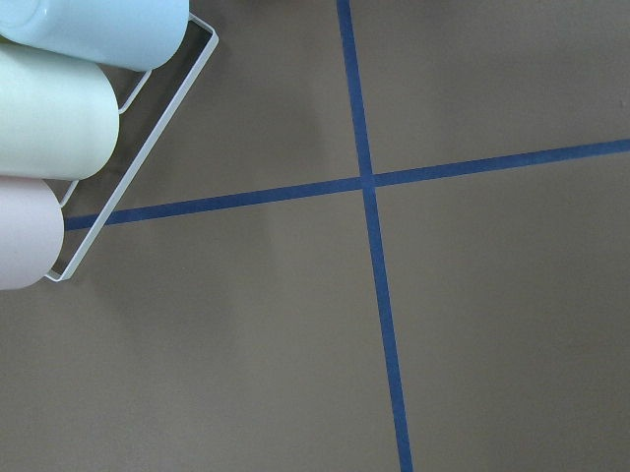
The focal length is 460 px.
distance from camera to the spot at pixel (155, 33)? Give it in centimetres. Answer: around 24.8 centimetres
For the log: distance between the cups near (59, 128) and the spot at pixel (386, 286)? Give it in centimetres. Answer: around 24.3 centimetres
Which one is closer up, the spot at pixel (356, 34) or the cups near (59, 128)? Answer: the cups near (59, 128)
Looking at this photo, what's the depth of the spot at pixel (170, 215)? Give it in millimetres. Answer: around 355 millimetres
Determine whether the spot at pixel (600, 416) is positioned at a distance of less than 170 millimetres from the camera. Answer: no
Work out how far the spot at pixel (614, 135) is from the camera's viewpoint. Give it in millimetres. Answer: around 354 millimetres
